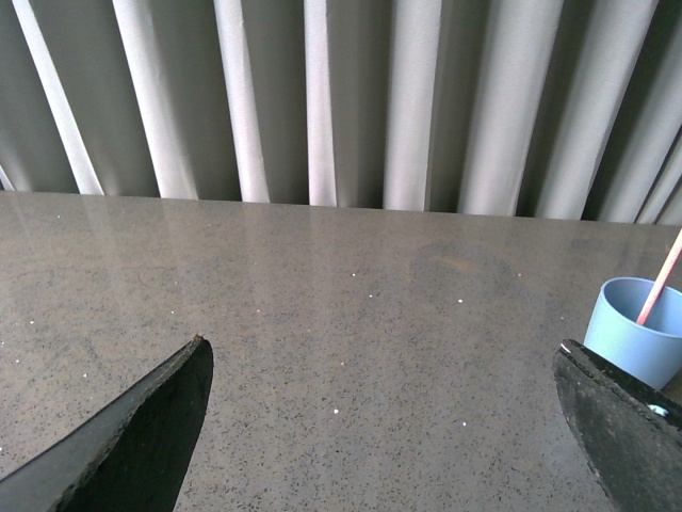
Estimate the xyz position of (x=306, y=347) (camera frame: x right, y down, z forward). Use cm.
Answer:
(-3.6, 9.0, 45.0)

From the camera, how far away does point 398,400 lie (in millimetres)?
393

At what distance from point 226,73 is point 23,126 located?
399 mm

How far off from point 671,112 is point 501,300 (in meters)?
0.388

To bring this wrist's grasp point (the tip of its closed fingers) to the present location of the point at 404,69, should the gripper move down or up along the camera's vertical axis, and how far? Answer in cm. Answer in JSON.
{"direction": "up", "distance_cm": 29.9}

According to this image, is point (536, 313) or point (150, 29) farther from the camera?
point (150, 29)

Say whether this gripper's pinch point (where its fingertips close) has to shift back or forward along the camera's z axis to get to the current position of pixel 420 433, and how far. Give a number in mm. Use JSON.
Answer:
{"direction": "forward", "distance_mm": 262}

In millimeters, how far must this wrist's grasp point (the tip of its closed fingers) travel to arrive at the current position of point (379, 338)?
368

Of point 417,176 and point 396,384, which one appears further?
point 417,176

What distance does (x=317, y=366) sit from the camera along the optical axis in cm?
42.8

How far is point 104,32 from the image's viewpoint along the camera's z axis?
64.4 cm

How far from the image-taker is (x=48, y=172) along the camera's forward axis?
31.25 inches

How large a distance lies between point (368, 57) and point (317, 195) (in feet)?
0.784

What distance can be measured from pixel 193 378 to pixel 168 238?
24.25 inches

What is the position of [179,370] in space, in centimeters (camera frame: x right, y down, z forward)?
(-3.2, 2.2, 8.4)

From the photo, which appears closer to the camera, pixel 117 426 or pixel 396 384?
pixel 117 426

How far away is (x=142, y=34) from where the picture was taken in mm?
601

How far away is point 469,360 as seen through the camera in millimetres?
438

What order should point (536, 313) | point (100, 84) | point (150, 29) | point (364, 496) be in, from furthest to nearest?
point (100, 84) > point (150, 29) > point (536, 313) > point (364, 496)

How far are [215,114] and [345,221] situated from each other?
0.929 ft

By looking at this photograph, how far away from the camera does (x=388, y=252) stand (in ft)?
2.034

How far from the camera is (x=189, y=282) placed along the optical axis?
0.553 metres

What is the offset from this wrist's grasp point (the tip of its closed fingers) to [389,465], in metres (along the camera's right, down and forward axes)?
(0.030, 0.141, 0.236)

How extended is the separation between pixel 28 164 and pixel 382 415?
2.629ft

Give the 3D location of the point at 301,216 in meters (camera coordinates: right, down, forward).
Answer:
(-0.067, -0.078, 0.727)

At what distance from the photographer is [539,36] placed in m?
0.557

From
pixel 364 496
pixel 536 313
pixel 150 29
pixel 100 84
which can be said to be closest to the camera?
pixel 364 496
